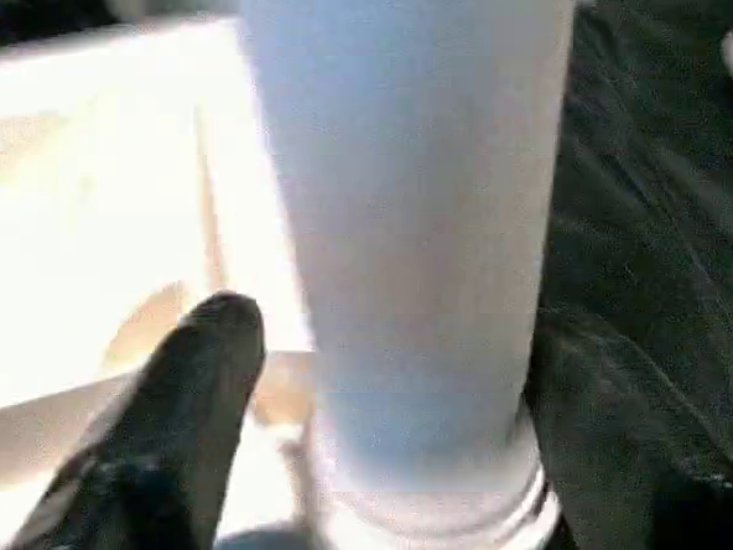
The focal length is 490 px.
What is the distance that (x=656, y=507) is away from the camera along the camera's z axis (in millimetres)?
62

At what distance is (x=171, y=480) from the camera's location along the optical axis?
6.0 cm

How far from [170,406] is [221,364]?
0.013m

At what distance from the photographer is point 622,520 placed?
6.8 centimetres

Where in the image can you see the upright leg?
(412, 224)

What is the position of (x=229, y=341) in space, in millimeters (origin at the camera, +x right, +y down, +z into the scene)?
(-23, 11, 84)

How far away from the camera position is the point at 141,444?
0.061m

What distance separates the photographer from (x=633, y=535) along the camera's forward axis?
6.6 centimetres

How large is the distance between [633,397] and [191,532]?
0.208 feet

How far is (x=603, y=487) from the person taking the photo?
0.072 metres

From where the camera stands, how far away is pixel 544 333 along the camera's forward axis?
0.299ft

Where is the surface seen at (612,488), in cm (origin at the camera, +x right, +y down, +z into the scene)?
(3.5, 3.0, 7.0)

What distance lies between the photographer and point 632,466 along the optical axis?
0.215ft

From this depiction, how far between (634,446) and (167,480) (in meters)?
0.060

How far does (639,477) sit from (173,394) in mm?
64
